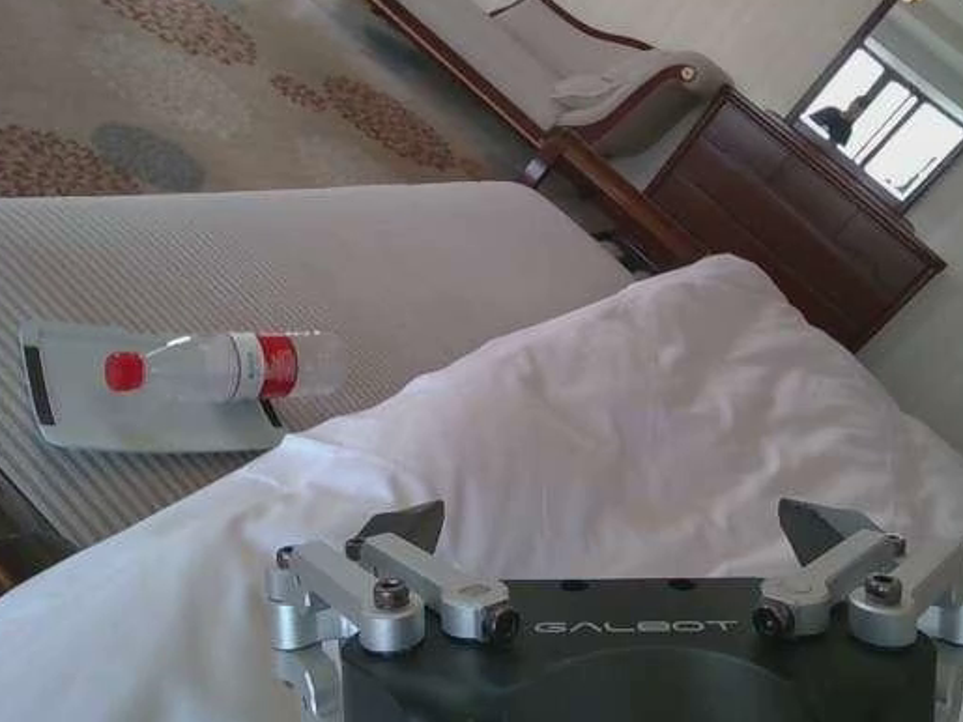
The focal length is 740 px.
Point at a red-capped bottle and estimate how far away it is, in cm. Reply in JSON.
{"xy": [217, 367], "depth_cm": 63.1}
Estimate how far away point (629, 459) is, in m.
0.689
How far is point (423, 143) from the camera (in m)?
2.854
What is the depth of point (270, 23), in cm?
281.3
